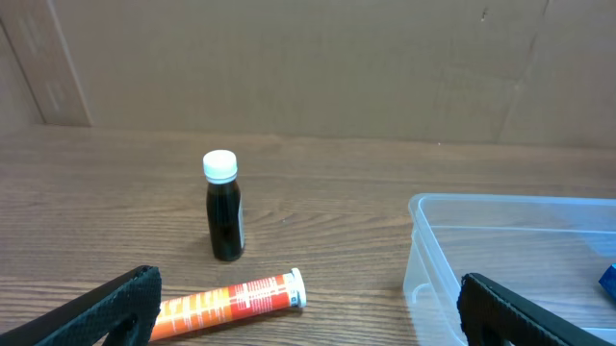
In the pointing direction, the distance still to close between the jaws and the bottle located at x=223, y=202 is 18 cm.
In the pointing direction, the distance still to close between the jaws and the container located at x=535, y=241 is 17 cm.
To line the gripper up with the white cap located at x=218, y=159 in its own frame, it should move 8 cm to the left and 4 cm down.
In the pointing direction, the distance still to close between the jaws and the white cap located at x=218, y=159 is 19 cm.
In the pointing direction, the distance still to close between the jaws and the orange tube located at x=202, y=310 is 10 cm.
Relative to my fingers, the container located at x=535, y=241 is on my right.
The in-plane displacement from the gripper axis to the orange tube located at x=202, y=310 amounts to 8 cm to the left and 13 cm down.
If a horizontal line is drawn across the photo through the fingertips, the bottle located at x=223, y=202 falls above it.
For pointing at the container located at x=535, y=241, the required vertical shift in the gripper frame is down.
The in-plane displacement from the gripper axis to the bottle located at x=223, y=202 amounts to 8 cm to the left and 8 cm down.
